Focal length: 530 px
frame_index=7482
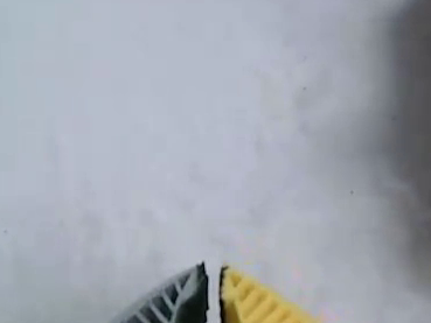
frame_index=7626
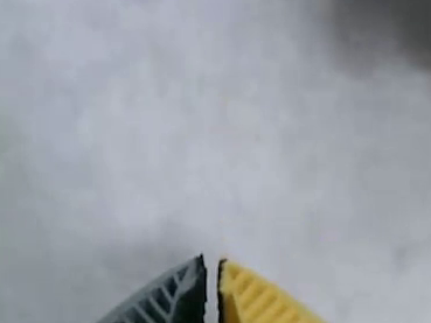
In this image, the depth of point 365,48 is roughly 14.5 cm.
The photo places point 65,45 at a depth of 16.4 cm.
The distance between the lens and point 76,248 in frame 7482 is 21.0 cm.
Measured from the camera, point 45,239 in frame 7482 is 21.7 cm away.
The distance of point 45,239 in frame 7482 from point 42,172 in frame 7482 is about 3.4 cm.
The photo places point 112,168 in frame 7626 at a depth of 15.4 cm.
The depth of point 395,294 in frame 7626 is 13.1 cm.
